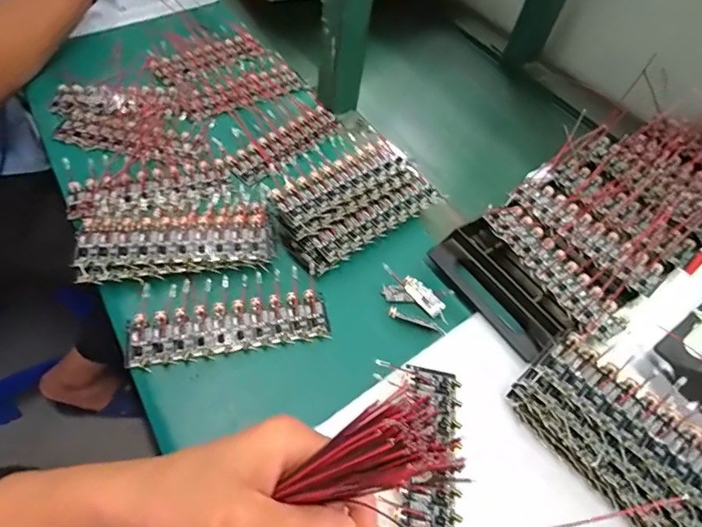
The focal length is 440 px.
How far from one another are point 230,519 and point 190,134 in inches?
17.14

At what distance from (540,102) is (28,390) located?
1.179 m

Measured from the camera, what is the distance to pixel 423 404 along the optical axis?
13.40 inches

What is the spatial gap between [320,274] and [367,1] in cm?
30.8

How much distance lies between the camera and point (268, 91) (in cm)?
57.9

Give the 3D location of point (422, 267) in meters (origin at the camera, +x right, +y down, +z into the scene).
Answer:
(0.069, 0.003, 0.429)

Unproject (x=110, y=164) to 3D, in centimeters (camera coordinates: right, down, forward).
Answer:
(-24.6, -10.1, 45.1)

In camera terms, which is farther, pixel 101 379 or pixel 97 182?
pixel 101 379

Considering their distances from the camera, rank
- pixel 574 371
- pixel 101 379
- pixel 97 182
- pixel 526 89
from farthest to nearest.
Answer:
pixel 101 379, pixel 526 89, pixel 97 182, pixel 574 371

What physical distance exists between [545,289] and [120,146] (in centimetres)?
46.6

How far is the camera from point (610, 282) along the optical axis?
412 millimetres

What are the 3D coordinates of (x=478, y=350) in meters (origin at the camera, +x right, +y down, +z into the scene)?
(0.109, 0.075, 0.379)

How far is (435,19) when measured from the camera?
2.498ft

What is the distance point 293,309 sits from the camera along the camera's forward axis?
390mm

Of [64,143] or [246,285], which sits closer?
[246,285]

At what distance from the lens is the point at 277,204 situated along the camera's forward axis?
41.2 cm

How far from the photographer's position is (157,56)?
1.903 feet

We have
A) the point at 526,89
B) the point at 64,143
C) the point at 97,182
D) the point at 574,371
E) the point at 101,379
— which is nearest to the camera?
the point at 574,371

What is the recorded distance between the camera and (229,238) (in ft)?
1.330

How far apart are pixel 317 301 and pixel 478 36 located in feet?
1.940

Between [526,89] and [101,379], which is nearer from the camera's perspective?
[526,89]

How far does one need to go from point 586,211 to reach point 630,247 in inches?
2.19

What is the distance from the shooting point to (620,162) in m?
0.523
